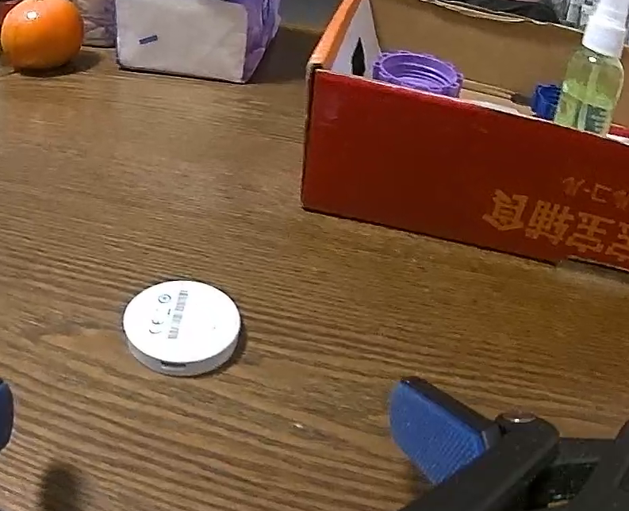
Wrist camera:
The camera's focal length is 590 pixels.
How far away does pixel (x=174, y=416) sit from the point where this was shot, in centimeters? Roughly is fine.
18 centimeters
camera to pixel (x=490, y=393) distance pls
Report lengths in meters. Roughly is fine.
0.21 meters
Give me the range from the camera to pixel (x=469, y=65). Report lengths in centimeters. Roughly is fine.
44 centimeters
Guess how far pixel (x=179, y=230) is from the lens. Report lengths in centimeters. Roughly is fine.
26 centimeters
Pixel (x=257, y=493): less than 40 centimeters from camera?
yes
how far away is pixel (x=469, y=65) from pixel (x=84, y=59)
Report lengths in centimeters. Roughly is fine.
31 centimeters
